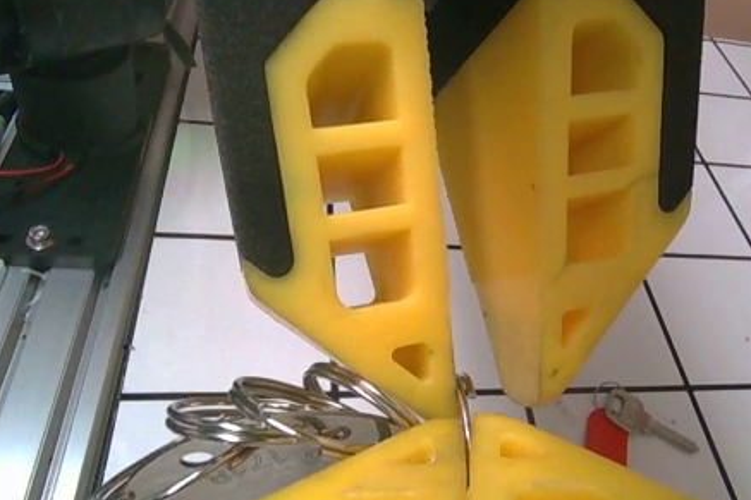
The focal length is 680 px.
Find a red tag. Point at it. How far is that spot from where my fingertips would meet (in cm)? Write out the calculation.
Where the fingertips would meet: at (466, 455), depth ≈ 9.3 cm
Red tag: at (607, 439), depth ≈ 35.0 cm
Ahead = object depth - fingertip depth = 35.0 - 9.3 = 25.7 cm
Right of the fingertips ≈ 7.9 cm
Down from the fingertips ≈ 8.7 cm
Straight-line distance = sqrt(ahead^2 + right^2 + down^2) = sqrt(25.7^2 + 7.9^2 + 8.7^2) = 28.3 cm
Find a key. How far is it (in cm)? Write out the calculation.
Location: (626, 411)
Opposite edges: (605, 400), (699, 447)
Span in the image = sqrt((699 - 605)^2 + (447 - 400)^2) = 105 px
Physical span ≈ 5.4 cm
Depth = focal length * physical span / span in the image = 680 * 5.4 / 105 = 35.0 cm
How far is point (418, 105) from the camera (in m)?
0.09
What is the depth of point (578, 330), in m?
0.10
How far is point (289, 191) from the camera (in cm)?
8.3
